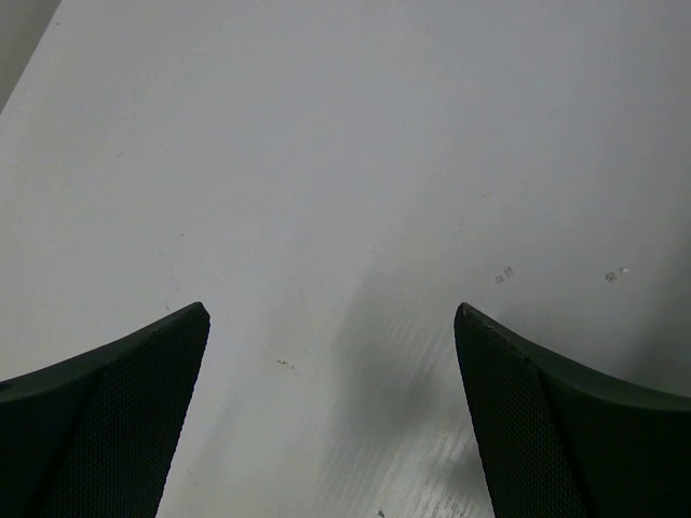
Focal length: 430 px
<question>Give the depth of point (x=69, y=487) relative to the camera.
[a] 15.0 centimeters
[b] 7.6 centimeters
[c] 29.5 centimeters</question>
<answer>[b] 7.6 centimeters</answer>
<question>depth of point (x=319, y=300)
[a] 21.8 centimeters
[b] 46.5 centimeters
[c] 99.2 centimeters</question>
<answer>[a] 21.8 centimeters</answer>
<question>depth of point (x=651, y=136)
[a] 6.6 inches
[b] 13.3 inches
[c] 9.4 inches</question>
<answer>[a] 6.6 inches</answer>
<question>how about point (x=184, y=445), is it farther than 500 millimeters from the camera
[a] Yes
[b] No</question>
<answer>[b] No</answer>
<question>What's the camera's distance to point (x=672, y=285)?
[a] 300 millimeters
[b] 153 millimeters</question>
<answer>[b] 153 millimeters</answer>
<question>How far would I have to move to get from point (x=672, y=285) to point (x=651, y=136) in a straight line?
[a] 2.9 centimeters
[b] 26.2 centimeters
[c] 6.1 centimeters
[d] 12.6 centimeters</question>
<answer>[c] 6.1 centimeters</answer>
